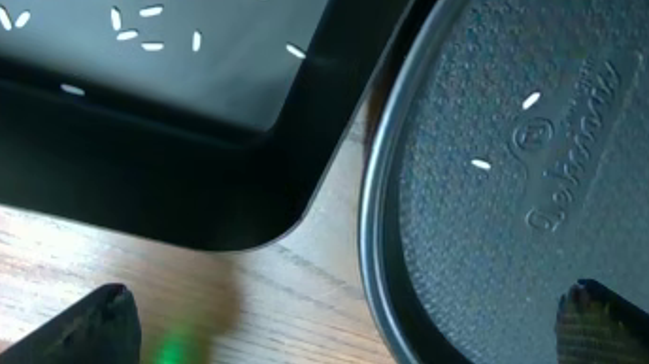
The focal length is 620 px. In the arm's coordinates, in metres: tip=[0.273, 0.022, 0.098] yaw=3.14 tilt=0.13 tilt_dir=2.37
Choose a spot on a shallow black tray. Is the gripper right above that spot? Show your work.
Shallow black tray: at (119, 134)
Where the gripper would land: (315, 27)
Offset right in the image ≈ -0.064 m
Offset up in the image ≈ -0.035 m
Image right, in the arm's axes = (cos(yaw), sin(yaw)) = (cos(3.14), sin(3.14)) = (-1.000, 0.002)
Image up, in the arm's axes = (-sin(yaw), cos(yaw)) = (-0.002, -1.000)
Move = offset right · image right + offset up · image up = -0.064 · (-1.000, 0.002) + (-0.035) · (-0.002, -1.000) = (0.064, 0.035) m
Target = tip + move = (0.273, 0.022) + (0.064, 0.035) = (0.337, 0.057) m
Length of the move = √(0.064² + 0.035²) = 0.073 m
Lined up (within 0.02 m)? 0.073 ≥ 0.02, so no
